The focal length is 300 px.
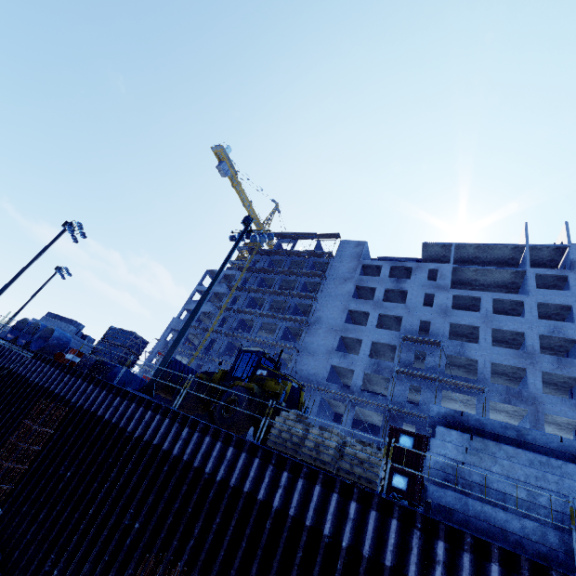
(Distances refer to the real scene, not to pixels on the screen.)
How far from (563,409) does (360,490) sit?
2912cm

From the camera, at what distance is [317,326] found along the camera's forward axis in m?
39.6

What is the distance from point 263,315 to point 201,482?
33.9 m

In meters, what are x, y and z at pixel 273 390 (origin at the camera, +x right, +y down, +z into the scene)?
(-0.61, 4.49, 12.96)

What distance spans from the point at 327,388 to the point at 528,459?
25.7 m

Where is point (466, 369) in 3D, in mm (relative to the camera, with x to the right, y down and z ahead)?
(20568, 9366, 33871)

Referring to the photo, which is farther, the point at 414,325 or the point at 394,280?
the point at 394,280

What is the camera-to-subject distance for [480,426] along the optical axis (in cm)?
867

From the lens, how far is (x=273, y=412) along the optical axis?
12415 millimetres

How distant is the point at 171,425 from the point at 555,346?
38.6 metres

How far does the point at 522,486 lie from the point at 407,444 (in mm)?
16250

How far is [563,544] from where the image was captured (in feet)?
20.9

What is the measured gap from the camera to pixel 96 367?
15589mm

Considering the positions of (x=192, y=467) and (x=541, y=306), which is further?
(x=541, y=306)

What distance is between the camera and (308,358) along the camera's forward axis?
37.2 m

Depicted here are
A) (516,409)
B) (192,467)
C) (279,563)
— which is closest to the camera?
(279,563)

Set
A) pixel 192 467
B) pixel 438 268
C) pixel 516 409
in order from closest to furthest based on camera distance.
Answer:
pixel 192 467
pixel 516 409
pixel 438 268

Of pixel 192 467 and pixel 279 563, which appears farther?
pixel 192 467

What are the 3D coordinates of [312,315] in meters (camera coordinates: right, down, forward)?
(3.42, 3.80, 40.70)

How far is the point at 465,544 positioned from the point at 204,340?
38583 mm

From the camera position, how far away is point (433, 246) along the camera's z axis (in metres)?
41.9

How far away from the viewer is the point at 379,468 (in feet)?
28.5

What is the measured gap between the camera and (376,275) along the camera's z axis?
45242 mm
